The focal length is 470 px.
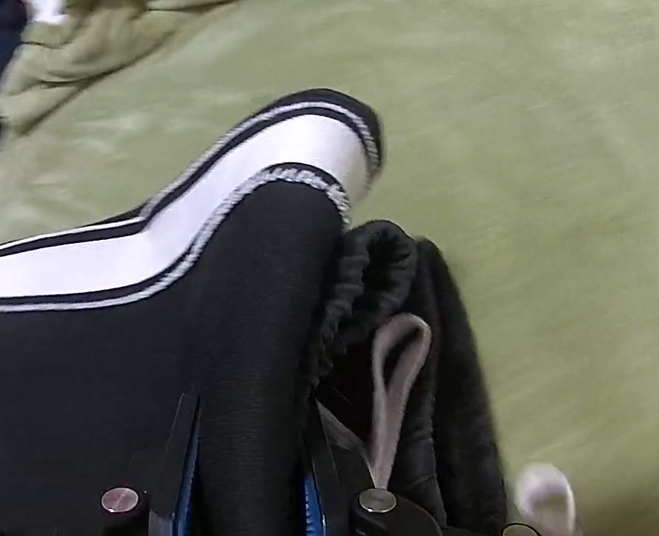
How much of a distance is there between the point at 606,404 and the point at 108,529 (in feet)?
0.613

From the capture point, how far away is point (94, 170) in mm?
477

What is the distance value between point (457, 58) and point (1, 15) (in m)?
0.993

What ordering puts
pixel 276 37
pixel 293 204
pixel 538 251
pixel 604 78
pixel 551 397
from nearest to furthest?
pixel 293 204 → pixel 551 397 → pixel 538 251 → pixel 604 78 → pixel 276 37

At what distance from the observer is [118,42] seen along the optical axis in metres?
0.604

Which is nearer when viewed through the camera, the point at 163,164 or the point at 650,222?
the point at 650,222

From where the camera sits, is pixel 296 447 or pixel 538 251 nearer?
pixel 296 447

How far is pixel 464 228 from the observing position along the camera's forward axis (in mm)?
248

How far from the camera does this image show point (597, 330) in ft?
0.615

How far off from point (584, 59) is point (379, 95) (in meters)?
0.156

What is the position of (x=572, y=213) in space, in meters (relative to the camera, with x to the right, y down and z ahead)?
(0.128, -0.029, 0.224)

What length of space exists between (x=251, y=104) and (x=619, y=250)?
1.040 feet

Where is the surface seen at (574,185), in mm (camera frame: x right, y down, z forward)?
(134, -45, 231)

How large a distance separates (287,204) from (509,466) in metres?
0.140

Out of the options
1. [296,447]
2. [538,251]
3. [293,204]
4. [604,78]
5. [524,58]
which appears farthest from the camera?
[524,58]

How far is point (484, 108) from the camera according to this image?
287 millimetres

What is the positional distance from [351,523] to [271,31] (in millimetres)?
500

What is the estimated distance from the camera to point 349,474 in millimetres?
85

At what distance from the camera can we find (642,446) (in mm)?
153

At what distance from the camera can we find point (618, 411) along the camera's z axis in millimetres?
165

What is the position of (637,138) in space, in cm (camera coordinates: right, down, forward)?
(18.3, -7.5, 22.7)

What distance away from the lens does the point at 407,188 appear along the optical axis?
27.7 cm
